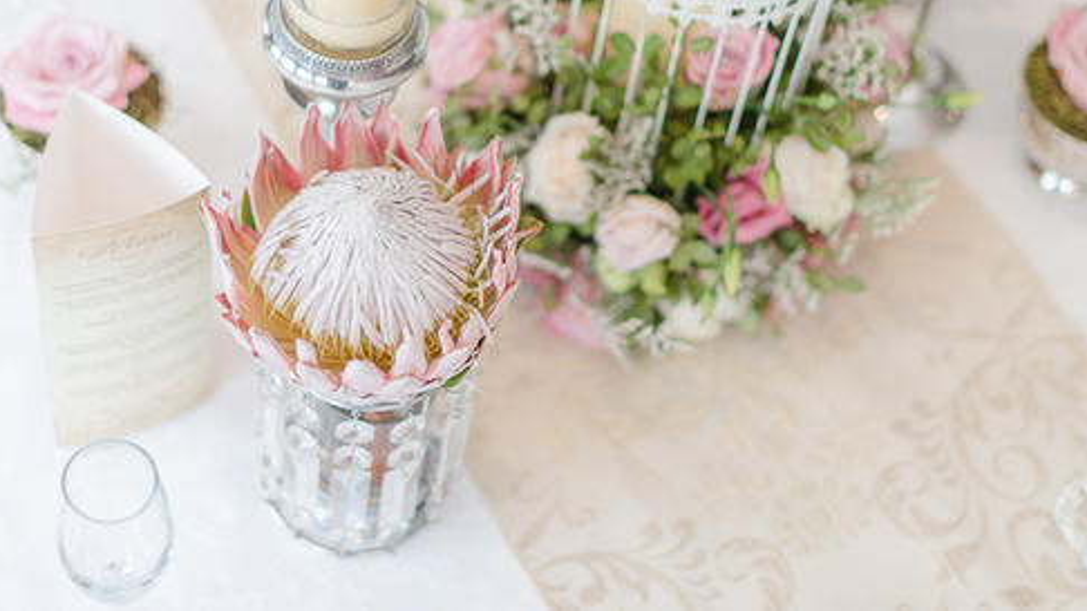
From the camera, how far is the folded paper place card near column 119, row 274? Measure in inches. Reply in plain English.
Measured from the camera, the folded paper place card near column 119, row 274 is 40.5 inches away.
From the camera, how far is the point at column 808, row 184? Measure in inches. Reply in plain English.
Measured from the camera, the point at column 808, row 184 is 46.2 inches away.
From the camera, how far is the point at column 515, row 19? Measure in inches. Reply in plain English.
Measured from the camera, the point at column 515, row 19 is 47.5 inches away.
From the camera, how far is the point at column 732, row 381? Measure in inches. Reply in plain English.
Measured from the camera, the point at column 732, row 381 is 47.3 inches away.
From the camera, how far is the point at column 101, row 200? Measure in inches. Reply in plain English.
Measured from the camera, the point at column 101, row 200 is 40.9 inches away.
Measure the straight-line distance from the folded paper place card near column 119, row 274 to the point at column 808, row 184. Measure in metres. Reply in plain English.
Going straight from the folded paper place card near column 119, row 274 to the point at column 808, row 184 covers 0.359 metres.
